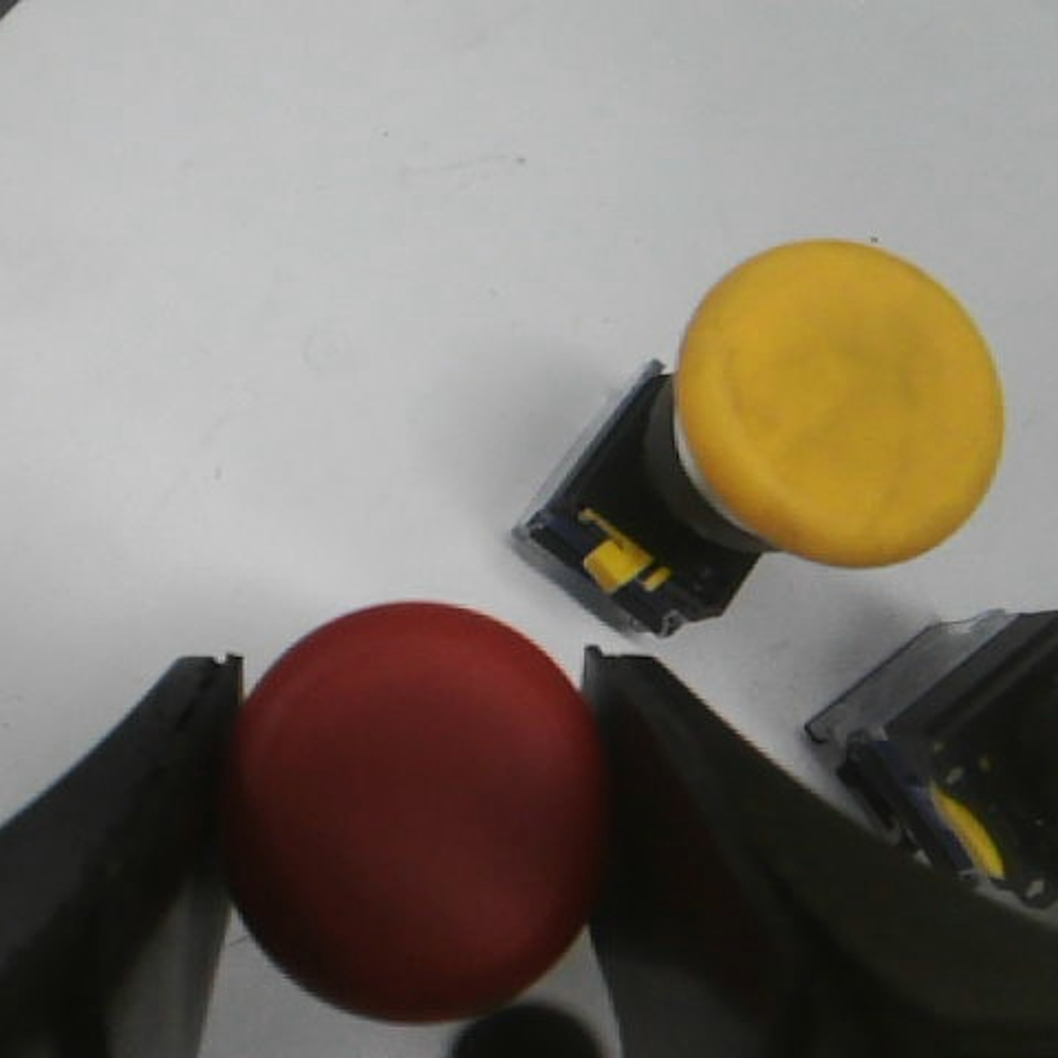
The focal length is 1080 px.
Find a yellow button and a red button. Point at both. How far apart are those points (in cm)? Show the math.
Yellow button: pixel (838, 397), depth ≈ 12.1 cm
Red button: pixel (417, 787), depth ≈ 10.3 cm
Difference across the image ≈ 6.1 cm
Depth difference = 12.1 - 10.3 = 1.8 cm
Distance = √(difference across the image² + depth difference²) = √(6.1² + 1.8²) = 6.4 cm
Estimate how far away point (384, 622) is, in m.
0.110
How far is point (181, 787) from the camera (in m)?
0.096
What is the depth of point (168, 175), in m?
0.196
